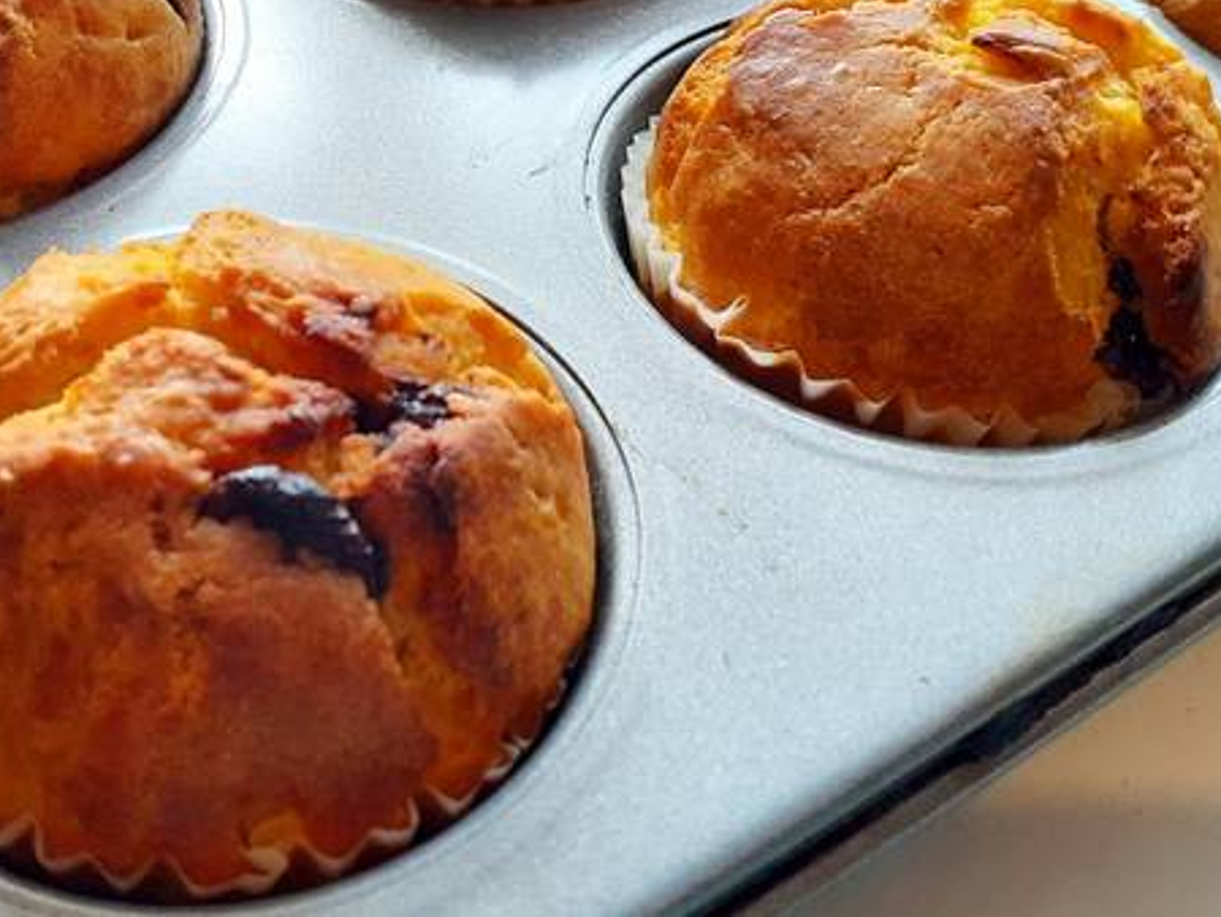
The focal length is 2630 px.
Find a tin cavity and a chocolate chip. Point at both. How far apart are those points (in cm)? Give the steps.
Tin cavity: at (20, 866), depth ≈ 21.8 cm
Chocolate chip: at (299, 519), depth ≈ 22.0 cm
Offset in the image plane ≈ 3.7 cm
Depth offset = 22.0 - 21.8 = 0.2 cm
Straight-line distance = √(offset in the image plane² + depth offset²) = √(3.7² + 0.2²) = 3.7 cm
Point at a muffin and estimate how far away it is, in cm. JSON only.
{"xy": [226, 560], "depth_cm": 21.8}
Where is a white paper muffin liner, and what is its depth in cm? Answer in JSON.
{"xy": [31, 831], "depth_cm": 21.7}
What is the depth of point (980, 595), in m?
0.236
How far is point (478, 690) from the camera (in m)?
0.222
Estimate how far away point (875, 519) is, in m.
0.243
